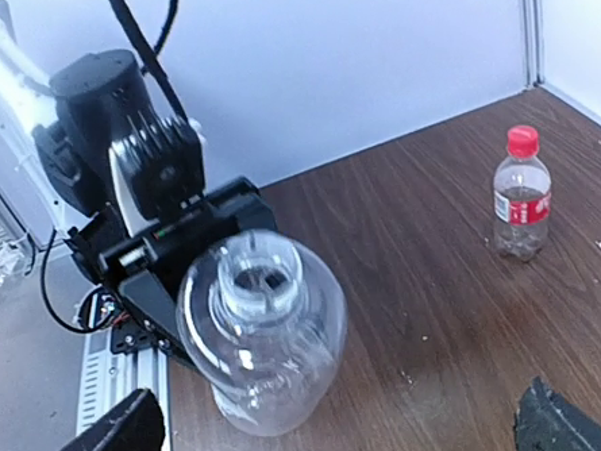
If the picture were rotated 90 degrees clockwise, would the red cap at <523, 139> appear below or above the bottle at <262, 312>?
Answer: below
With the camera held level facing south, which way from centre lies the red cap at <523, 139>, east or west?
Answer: west
